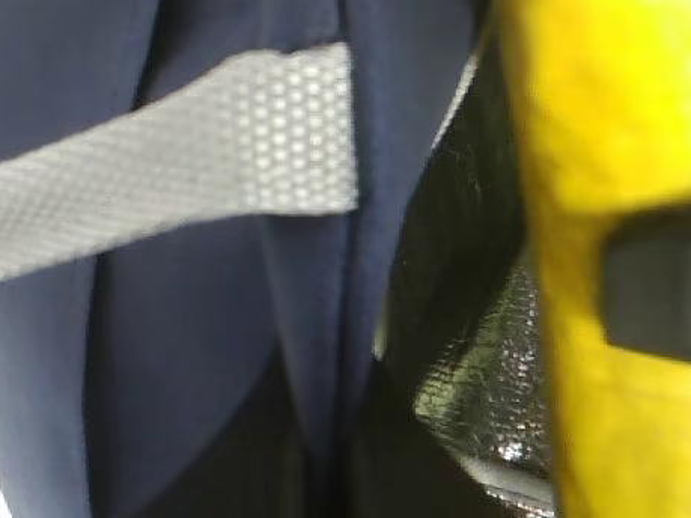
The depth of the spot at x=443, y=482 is 3 in.
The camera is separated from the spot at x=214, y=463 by 3 in.
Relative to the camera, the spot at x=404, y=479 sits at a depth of 3 in.
